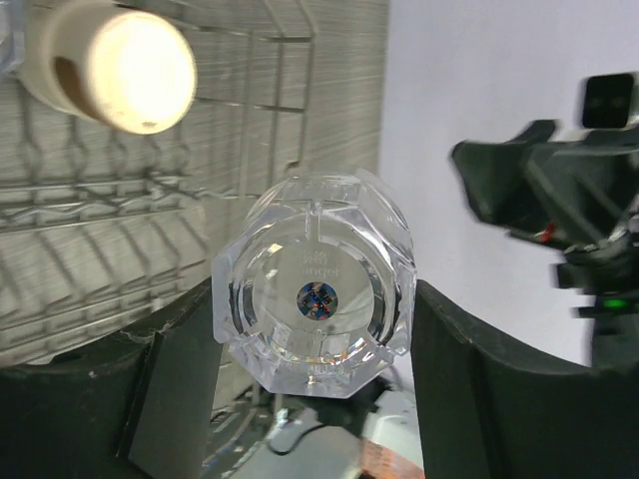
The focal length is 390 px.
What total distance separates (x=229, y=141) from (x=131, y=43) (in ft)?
0.638

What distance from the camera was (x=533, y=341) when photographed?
27.24 inches

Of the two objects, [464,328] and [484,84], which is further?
[484,84]

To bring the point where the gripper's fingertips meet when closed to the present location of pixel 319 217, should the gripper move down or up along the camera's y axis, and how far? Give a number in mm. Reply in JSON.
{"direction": "up", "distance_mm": 24}

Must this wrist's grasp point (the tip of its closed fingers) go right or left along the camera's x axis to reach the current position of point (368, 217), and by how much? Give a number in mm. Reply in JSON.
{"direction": "right", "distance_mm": 18}

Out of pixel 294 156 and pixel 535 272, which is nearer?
pixel 294 156

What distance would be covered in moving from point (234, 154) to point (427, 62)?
39.5cm

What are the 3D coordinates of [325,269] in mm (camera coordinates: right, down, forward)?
(2, 9, 126)

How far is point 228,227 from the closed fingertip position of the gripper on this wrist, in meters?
0.295

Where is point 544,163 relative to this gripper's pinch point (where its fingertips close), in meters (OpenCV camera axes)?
(0.131, -0.062, 0.074)

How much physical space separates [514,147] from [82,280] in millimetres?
348

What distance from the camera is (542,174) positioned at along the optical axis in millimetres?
224

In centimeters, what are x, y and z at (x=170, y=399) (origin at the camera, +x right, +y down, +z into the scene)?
(-3.4, 3.6, 8.7)

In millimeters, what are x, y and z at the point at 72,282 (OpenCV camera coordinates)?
(-194, 33, 303)

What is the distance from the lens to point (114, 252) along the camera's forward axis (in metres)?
0.326

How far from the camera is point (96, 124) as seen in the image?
0.287 metres

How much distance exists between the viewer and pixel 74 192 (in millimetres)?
286

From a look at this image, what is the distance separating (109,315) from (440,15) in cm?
60.4

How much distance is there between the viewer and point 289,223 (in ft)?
0.400

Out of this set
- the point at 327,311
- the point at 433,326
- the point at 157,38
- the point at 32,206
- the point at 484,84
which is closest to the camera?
the point at 433,326

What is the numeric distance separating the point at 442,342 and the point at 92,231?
0.978ft

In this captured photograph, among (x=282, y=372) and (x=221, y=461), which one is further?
(x=221, y=461)

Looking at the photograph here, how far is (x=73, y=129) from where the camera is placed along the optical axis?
0.903 feet

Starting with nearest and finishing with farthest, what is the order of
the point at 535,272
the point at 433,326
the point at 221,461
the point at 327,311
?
the point at 433,326 < the point at 327,311 < the point at 221,461 < the point at 535,272

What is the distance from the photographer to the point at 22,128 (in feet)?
0.823

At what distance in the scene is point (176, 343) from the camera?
0.091 meters

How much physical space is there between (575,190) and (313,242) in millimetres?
192
